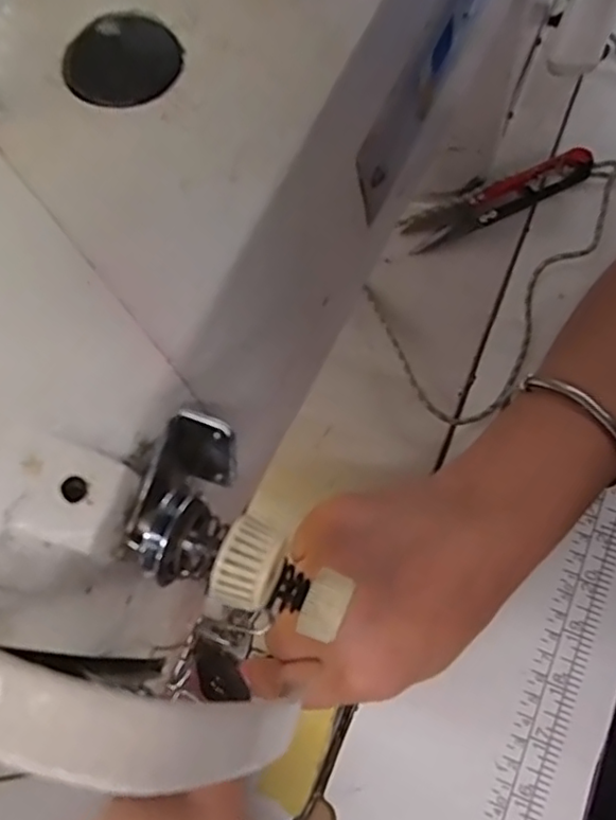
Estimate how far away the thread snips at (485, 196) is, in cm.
35.3
